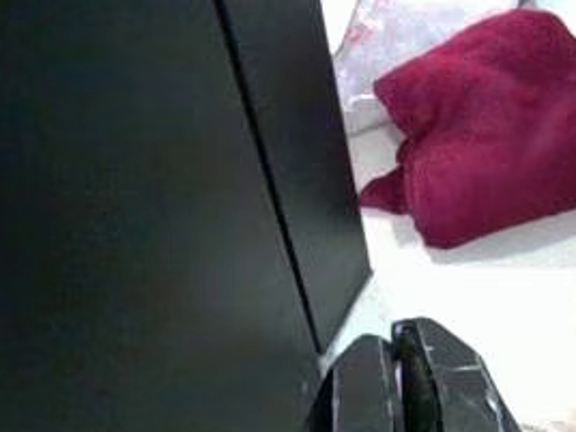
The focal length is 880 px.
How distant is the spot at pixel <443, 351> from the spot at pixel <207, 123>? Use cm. 55.5cm
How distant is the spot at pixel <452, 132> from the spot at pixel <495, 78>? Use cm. 7.8cm
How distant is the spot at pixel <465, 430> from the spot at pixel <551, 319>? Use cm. 91.1cm
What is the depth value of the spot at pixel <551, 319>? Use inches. 37.2in
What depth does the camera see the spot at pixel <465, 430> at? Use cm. 7.9cm
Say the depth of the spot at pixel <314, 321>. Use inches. 35.3in
